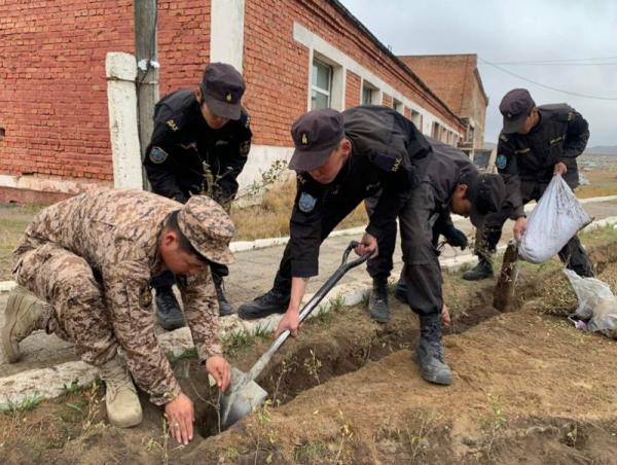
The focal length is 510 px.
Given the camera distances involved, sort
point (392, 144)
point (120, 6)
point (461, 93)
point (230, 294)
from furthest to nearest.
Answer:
point (461, 93), point (120, 6), point (230, 294), point (392, 144)

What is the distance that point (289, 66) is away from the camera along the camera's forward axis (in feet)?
28.5

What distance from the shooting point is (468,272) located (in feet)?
15.8

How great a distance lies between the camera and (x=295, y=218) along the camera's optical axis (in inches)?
113

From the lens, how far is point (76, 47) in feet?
25.2

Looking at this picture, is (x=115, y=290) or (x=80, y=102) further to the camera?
(x=80, y=102)

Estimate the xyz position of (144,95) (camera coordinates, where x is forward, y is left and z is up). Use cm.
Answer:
(436, 141, 118)

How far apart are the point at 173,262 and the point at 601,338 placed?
318 cm

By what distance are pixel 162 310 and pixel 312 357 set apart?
985 mm

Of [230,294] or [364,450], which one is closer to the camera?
[364,450]

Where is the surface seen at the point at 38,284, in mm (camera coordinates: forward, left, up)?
(2246, 1192, -229)

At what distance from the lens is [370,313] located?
3.72 m

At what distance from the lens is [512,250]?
14.1ft

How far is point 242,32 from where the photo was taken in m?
7.13

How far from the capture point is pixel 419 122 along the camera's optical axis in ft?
66.6

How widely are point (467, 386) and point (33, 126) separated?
8.11m

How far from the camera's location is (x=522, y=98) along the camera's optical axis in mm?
3975

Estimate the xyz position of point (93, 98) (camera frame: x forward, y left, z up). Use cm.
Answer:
(771, 327, 204)

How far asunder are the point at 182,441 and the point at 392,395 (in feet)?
3.56

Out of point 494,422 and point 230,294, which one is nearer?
point 494,422

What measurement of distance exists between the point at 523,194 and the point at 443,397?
2465 mm

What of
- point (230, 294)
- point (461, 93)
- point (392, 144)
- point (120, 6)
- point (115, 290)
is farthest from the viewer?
point (461, 93)

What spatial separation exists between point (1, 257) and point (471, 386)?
4107mm
